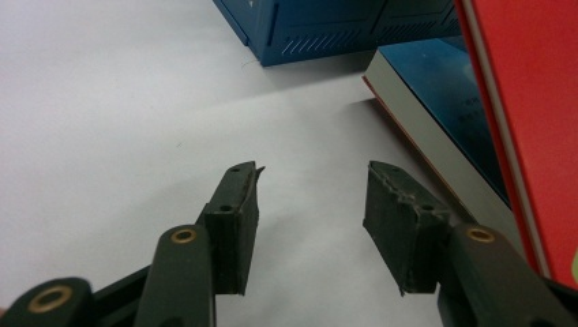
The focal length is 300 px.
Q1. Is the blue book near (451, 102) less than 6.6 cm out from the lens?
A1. nope

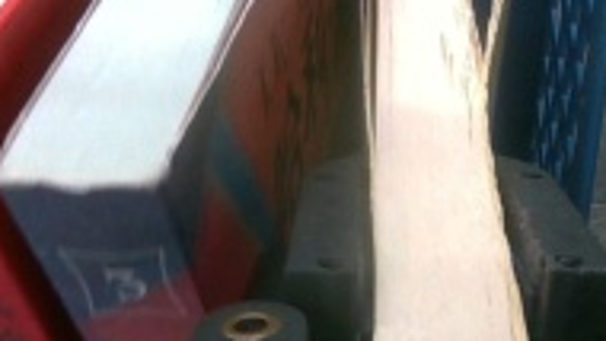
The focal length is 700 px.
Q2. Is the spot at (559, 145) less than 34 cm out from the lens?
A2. yep

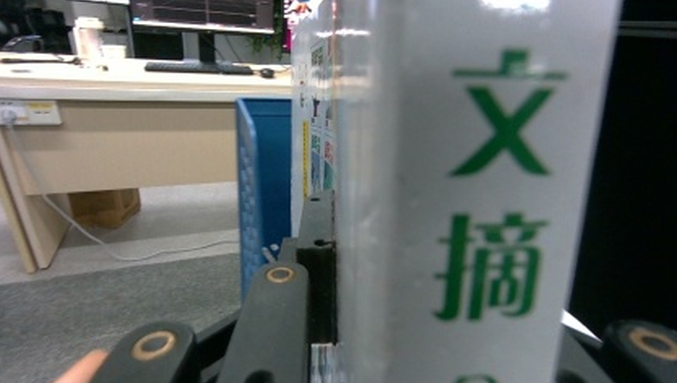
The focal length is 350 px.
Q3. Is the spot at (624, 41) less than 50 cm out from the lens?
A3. nope

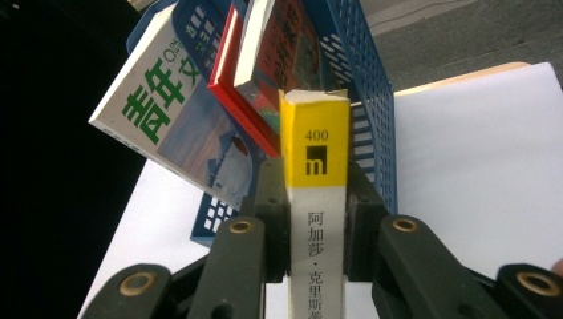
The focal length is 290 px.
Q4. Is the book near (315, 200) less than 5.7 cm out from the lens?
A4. nope

